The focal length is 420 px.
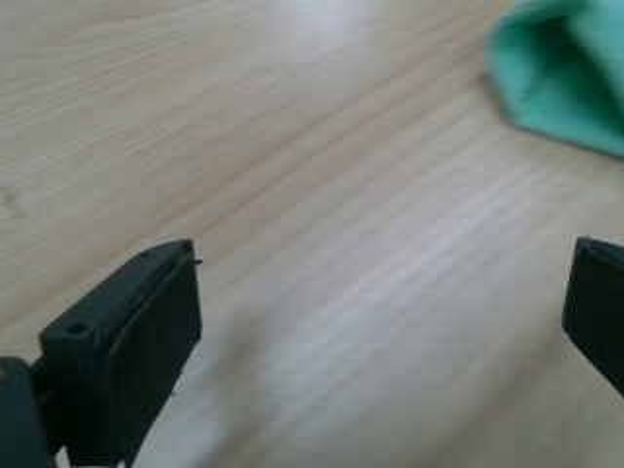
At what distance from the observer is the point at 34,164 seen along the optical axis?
0.15 m

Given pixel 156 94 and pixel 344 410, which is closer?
pixel 344 410

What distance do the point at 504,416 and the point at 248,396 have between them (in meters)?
0.07

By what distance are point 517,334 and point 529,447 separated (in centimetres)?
2.9

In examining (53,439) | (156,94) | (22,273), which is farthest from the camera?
(156,94)

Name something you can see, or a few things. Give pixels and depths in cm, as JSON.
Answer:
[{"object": "cloth", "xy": [607, 88], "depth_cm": 14.2}]

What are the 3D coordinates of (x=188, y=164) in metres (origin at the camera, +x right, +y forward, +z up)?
(-0.042, 0.148, 0.024)

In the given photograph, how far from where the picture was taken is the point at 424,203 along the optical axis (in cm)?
13.6

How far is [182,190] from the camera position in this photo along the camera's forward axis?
5.67 inches

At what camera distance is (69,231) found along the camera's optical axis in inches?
5.51

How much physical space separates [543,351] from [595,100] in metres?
0.09

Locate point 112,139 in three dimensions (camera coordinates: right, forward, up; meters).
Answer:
(-0.072, 0.156, 0.034)

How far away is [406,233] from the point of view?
0.13 metres

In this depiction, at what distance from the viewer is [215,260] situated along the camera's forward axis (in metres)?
0.13

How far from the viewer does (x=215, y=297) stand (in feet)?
0.42

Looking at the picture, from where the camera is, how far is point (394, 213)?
13.5cm

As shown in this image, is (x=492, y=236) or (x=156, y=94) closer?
(x=492, y=236)

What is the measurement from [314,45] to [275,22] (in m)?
0.02
